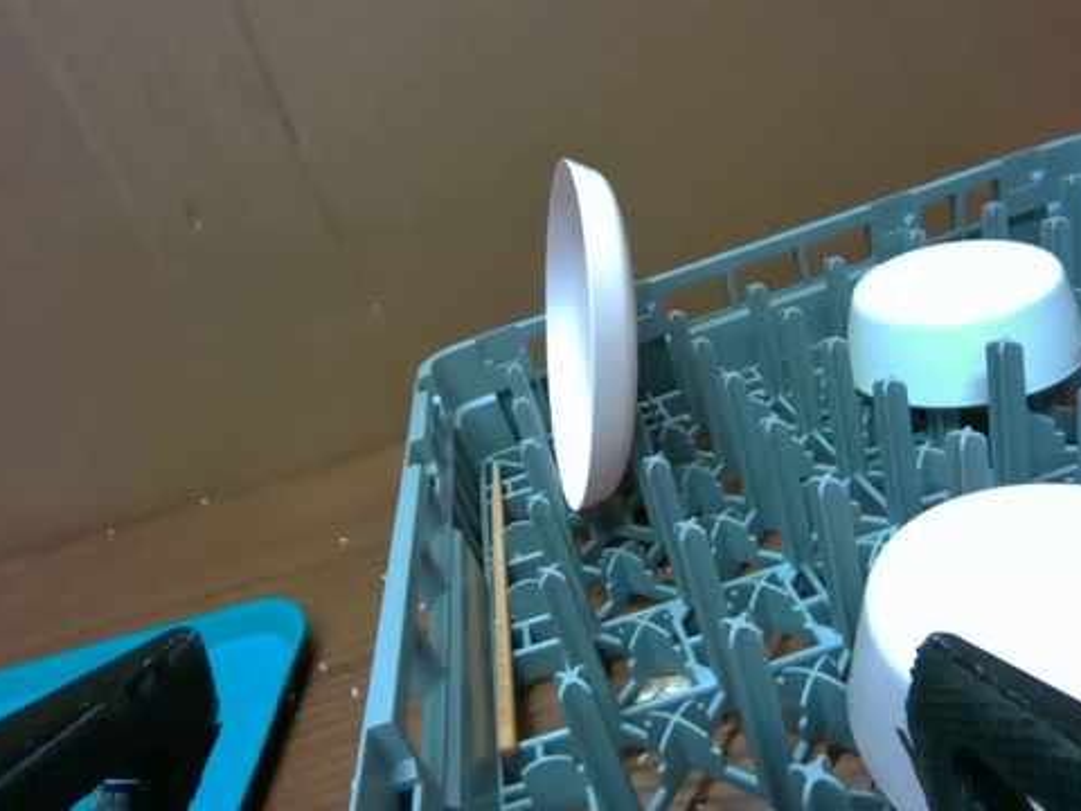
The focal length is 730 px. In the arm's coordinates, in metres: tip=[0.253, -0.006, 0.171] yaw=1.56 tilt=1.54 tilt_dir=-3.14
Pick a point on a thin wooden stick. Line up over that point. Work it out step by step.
Thin wooden stick: at (507, 742)
Spot straight below the gripper: below the picture
Gap right in the picture ≈ -0.073 m
Gap up in the picture ≈ 0.127 m
Picture right, in the arm's axes = (cos(yaw), sin(yaw)) = (cos(1.56), sin(1.56)) = (0.011, 1.000)
Picture up, in the arm's axes = (-sin(yaw), cos(yaw)) = (-1.000, 0.011)
Move = gap right · picture right + gap up · picture up = -0.073 · (0.011, 1.000) + 0.127 · (-1.000, 0.011) = (-0.128, -0.072) m
Goal = tip + move = (0.253, -0.006) + (-0.128, -0.072) = (0.125, -0.078) m
Length of the move = √((-0.128)² + (-0.072)²) = 0.147 m
Lined up before moving (within 0.02 m)? 0.147 ≥ 0.02, so no
